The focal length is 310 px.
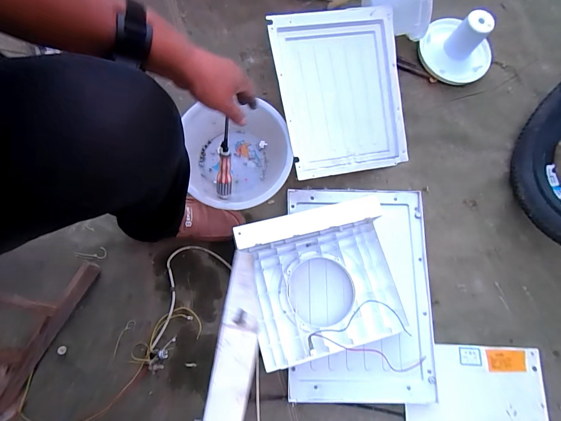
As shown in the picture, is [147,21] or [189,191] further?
[189,191]

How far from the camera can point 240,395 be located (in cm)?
19.6

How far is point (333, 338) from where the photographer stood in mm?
600

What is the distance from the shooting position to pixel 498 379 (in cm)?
65.8

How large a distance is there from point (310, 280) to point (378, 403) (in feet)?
0.878

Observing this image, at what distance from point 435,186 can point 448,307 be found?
10.65 inches

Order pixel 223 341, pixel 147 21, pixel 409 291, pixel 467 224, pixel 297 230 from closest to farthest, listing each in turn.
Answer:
pixel 223 341 → pixel 147 21 → pixel 297 230 → pixel 409 291 → pixel 467 224

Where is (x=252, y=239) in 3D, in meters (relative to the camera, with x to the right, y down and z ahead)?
(-0.053, 0.055, 0.586)

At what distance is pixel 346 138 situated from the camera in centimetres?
73.3

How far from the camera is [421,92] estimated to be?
2.665ft

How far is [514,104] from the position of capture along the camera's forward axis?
81.1 cm

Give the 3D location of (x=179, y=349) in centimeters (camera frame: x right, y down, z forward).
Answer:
(-20.8, 28.7, 62.8)

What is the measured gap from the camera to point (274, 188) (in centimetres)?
66.9

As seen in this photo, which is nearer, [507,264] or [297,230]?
[297,230]

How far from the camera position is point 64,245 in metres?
0.658

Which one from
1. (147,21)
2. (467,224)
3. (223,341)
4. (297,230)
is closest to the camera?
(223,341)

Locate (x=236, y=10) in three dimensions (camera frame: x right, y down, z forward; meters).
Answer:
(-0.117, -0.524, 0.834)

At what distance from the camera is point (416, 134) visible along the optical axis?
782 mm

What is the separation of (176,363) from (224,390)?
1.638ft

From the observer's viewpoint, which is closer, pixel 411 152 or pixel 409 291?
pixel 409 291

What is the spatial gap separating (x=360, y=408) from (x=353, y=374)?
0.242ft

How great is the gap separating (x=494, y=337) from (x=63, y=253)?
3.087ft

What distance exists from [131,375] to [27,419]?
20.4 centimetres
